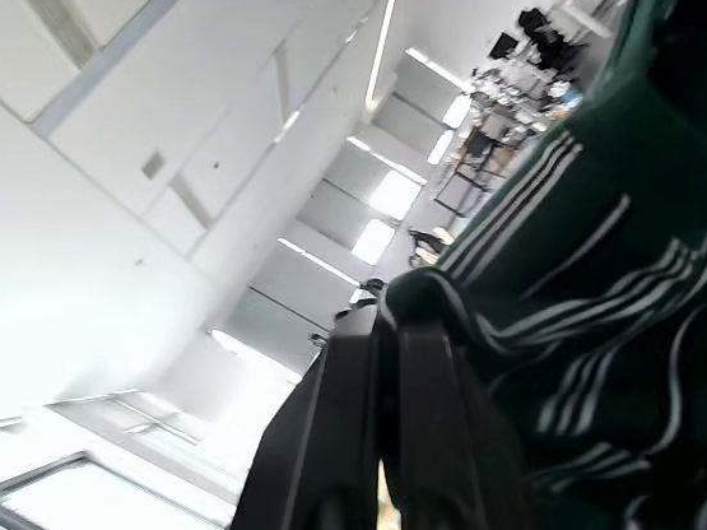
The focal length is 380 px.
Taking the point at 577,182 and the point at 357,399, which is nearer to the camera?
the point at 357,399

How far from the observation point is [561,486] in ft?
0.329

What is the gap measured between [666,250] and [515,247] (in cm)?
4.5

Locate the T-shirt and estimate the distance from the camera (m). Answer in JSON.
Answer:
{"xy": [623, 264], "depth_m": 0.100}

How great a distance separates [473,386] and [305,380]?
30 millimetres

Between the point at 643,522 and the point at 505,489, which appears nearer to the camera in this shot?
the point at 505,489

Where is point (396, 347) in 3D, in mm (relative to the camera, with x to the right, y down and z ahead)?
(9, 17, 78)

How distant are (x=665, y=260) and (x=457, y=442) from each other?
89 millimetres

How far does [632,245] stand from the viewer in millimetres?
102

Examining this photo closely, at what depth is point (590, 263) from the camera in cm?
9.9

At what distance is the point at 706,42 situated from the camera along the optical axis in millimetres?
105

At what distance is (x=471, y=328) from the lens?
0.087 m

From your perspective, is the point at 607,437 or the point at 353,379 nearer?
the point at 353,379

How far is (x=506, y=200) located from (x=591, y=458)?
0.075 meters

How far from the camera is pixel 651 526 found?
0.362 ft

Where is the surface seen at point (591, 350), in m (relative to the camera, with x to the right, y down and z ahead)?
(0.065, 0.023, 0.101)

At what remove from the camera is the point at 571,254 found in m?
0.099

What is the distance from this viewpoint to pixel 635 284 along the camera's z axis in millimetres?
99
